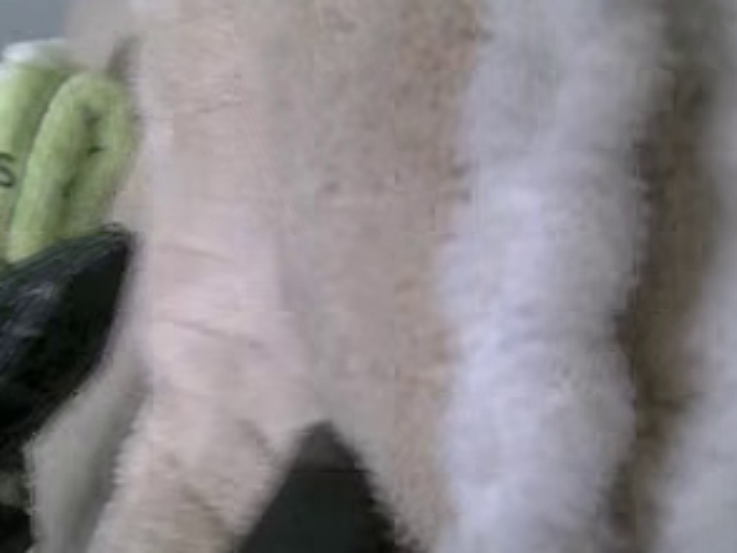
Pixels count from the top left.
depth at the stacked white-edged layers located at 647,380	0.060 m.
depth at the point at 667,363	0.060 m.
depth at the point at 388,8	0.076 m.
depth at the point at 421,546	0.063 m.
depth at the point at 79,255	0.223 m.
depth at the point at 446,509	0.062 m.
